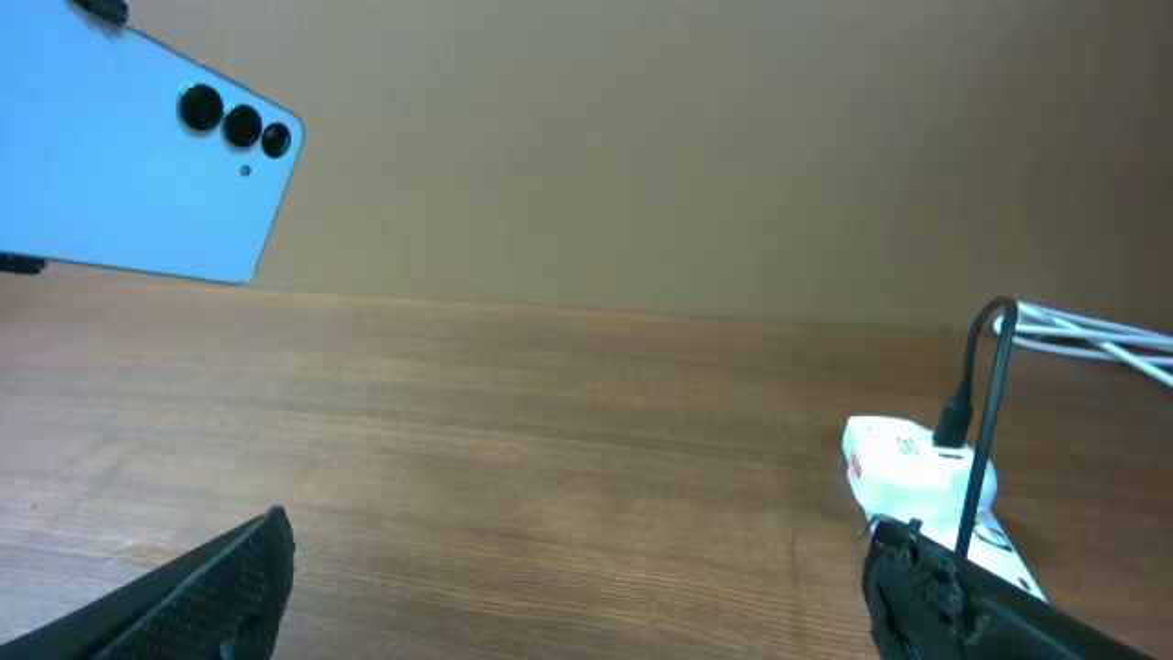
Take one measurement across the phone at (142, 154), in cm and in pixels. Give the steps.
Physical size ≈ 6.8 cm
Endpoints: (127, 268), (158, 42)
Apparent size = √((158 - 127)² + (268 - 42)²) = 228 px
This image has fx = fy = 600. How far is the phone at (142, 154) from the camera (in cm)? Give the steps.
Distance = focal length × physical size / apparent size = 600 × 6.8 / 228 = 17.9 cm
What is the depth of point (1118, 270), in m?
0.553
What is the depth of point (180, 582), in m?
0.069
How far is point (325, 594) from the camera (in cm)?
30.9
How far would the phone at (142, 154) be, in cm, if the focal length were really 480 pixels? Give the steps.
Distance = focal length × physical size / apparent size = 480 × 6.8 / 228 = 14.3 cm
